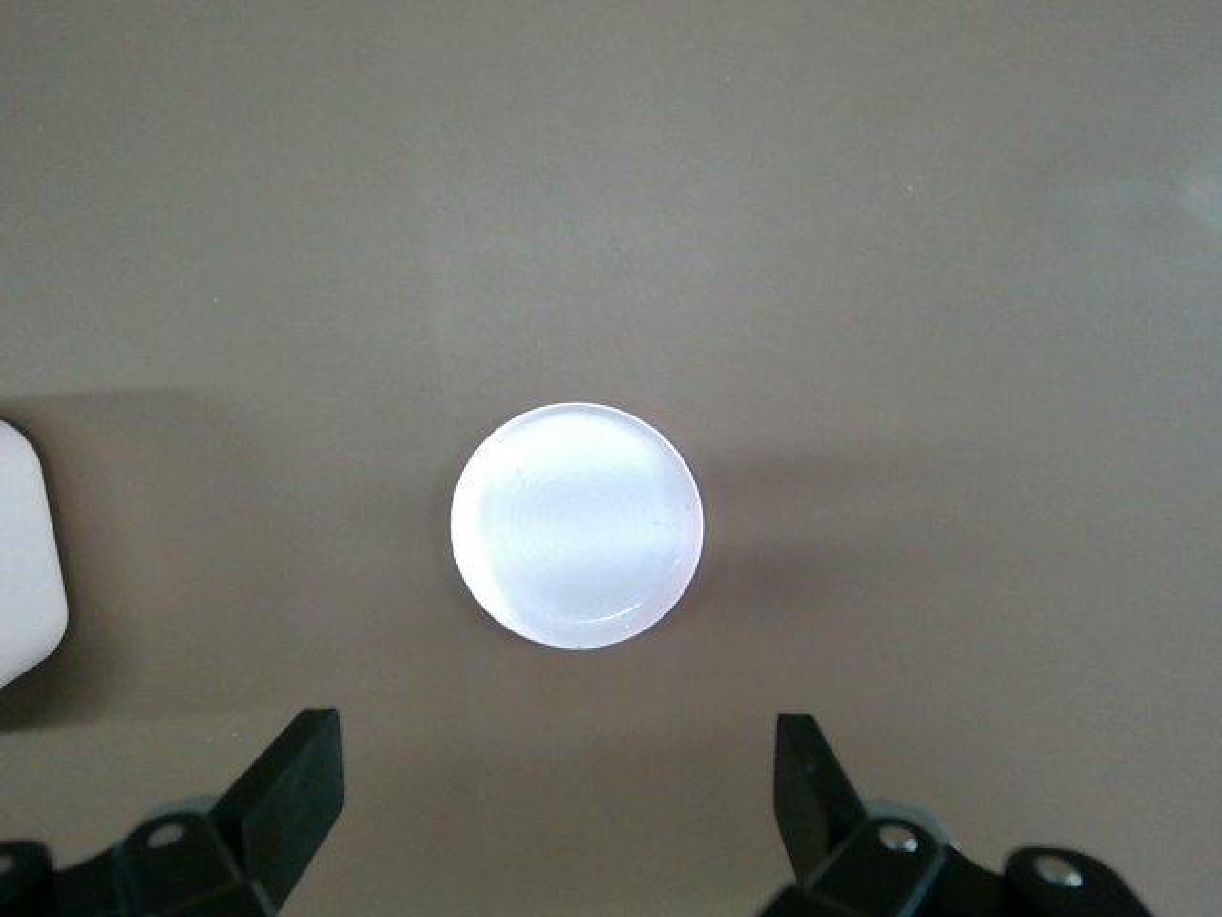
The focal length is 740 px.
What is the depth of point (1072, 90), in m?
0.515
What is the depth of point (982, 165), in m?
0.523
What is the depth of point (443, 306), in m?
0.538
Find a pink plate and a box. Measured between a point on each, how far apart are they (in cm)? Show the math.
Pink plate: pixel (575, 526), depth ≈ 56.0 cm
Box: pixel (27, 554), depth ≈ 51.8 cm
Difference across the image ≈ 38.6 cm
Depth difference = 56.0 - 51.8 = 4.2 cm
Total distance = √(difference across the image² + depth difference²) = √(38.6² + 4.2²) = 38.8 cm
